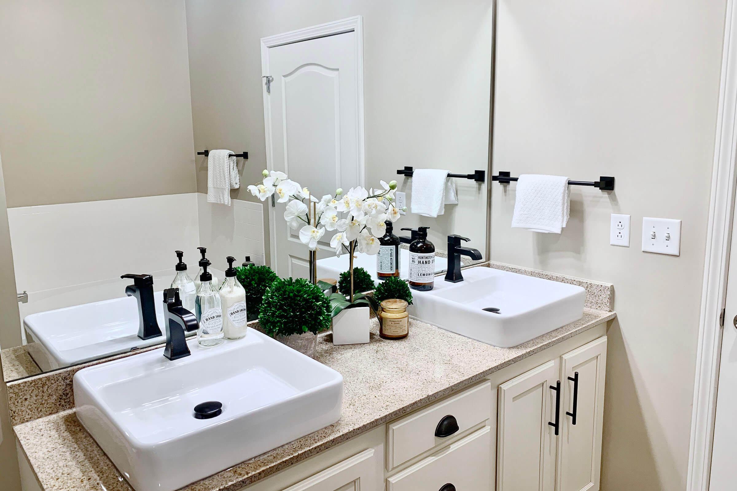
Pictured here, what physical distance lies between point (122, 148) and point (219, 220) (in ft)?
1.03

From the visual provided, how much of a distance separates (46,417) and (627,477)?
193cm

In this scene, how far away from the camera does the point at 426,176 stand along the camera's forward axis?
7.00ft

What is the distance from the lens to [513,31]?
214 centimetres

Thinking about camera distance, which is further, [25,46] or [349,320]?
[349,320]

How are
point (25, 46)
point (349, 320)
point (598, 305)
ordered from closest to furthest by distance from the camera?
point (25, 46)
point (349, 320)
point (598, 305)

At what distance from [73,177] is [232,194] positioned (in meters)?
0.42

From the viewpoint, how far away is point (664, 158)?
1814 mm

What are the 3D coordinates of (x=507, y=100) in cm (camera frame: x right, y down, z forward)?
(55, -57, 220)

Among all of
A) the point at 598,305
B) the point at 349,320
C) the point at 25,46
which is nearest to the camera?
the point at 25,46

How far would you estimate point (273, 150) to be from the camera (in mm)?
1641

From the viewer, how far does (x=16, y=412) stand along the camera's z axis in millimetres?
1271

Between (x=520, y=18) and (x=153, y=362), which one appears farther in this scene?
(x=520, y=18)

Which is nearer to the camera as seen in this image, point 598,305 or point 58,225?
point 58,225

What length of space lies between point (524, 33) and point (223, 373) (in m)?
1.62

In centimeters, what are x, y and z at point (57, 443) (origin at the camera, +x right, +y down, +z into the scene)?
(-67, 43, 120)

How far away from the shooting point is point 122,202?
53.4 inches

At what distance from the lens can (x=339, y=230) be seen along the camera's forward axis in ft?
5.70

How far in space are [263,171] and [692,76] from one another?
135cm

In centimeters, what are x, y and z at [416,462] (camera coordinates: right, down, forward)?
(12, 55, 142)

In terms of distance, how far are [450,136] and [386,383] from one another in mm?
1103

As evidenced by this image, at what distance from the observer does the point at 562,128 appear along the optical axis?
204cm

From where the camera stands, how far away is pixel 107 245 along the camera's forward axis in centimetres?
136
